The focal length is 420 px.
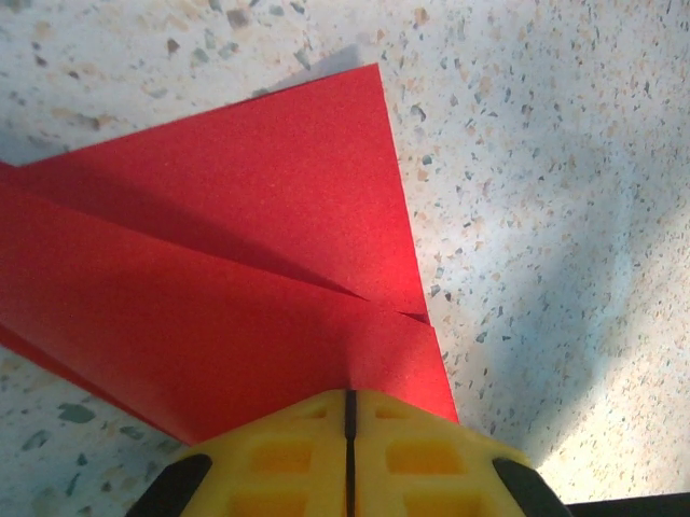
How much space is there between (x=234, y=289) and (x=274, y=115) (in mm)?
31

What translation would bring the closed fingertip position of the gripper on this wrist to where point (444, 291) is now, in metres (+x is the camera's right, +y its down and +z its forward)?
(0.024, -0.026, 0.014)

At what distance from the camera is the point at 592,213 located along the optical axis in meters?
0.142

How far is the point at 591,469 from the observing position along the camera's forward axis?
0.183m

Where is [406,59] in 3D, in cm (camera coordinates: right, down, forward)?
(1.3, -4.2, 8.7)

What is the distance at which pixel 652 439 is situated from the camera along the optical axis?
0.726 feet

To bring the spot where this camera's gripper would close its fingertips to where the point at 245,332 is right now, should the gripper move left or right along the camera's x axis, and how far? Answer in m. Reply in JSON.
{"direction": "left", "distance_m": 0.019}

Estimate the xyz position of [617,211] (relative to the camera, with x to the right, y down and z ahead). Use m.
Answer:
(0.100, -0.017, 0.152)

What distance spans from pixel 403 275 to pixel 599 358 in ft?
0.393

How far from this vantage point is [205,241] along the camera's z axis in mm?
69

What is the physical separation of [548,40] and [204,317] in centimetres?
11.3

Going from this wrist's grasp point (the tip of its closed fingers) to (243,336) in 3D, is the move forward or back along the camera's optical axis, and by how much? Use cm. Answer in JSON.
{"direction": "back", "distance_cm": 1.8}

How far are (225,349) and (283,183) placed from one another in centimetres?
3.1

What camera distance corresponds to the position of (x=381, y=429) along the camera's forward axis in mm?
72

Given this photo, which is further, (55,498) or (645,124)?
(645,124)

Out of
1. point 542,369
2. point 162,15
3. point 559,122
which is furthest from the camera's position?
point 542,369

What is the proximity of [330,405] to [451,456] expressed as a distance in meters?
0.024

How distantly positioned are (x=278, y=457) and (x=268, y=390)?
1.3 cm

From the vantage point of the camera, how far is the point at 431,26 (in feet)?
0.293

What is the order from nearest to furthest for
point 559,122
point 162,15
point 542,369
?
point 162,15
point 559,122
point 542,369

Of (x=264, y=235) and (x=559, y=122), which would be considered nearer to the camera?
(x=264, y=235)

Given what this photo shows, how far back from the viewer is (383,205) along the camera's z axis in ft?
0.288

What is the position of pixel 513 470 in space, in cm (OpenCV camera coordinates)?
(2.4, 3.1, 6.0)

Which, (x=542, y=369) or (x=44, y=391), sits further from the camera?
(x=542, y=369)

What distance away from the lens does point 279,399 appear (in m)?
0.082

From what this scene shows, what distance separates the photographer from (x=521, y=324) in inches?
5.12

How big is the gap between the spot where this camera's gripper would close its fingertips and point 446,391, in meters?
0.034
